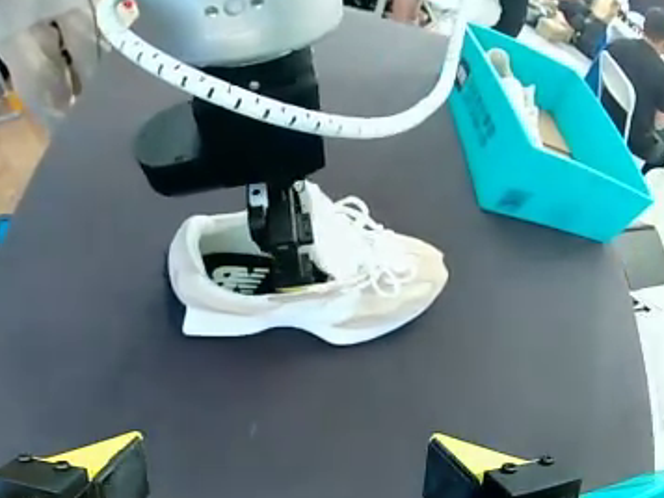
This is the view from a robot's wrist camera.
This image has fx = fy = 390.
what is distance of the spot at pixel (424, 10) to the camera Somewhere near 242 cm.
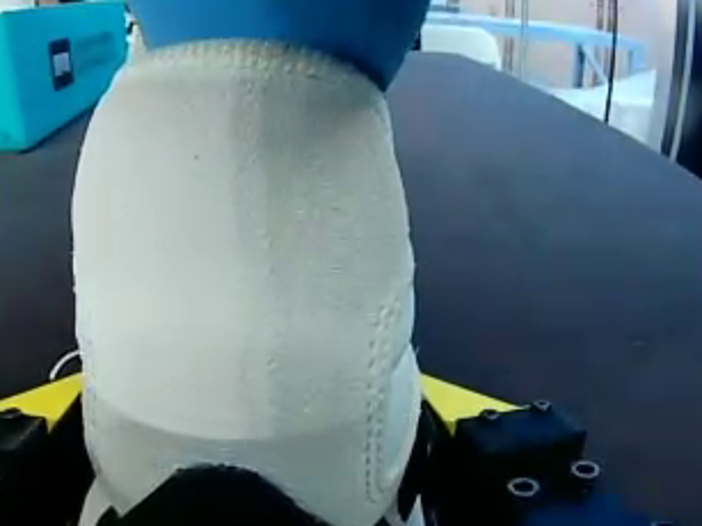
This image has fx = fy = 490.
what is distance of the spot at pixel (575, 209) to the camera Somewhere near 31 cm.
